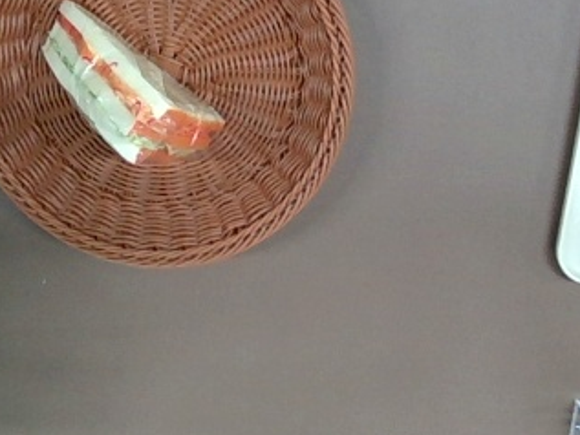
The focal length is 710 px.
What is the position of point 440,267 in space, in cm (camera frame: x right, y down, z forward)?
(13.2, 4.4, 62.9)

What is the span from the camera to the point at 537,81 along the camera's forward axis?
0.584 meters

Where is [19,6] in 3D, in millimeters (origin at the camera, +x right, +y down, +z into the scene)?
(-207, -162, 529)

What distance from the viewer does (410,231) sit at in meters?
0.619

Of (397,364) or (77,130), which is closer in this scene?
(77,130)

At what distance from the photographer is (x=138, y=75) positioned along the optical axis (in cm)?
47.8

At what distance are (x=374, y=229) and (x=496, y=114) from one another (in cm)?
14.1

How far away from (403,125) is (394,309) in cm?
16.6

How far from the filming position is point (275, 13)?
54.4cm

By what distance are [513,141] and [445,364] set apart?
8.34 inches

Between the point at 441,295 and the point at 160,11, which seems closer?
the point at 160,11

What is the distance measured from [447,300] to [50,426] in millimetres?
381

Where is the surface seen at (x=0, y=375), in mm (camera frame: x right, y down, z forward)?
(-262, 143, 645)

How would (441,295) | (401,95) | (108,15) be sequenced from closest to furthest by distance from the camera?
(108,15) → (401,95) → (441,295)

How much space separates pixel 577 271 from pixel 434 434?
0.657ft

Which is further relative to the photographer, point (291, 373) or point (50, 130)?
point (291, 373)

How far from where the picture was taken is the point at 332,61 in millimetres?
526

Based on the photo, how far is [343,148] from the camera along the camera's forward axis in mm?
596

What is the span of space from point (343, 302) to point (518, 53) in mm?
259

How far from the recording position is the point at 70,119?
57.0 centimetres

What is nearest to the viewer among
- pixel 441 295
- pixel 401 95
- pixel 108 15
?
pixel 108 15

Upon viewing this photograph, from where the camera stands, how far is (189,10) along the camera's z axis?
54.3cm

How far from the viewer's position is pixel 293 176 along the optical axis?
0.556 m
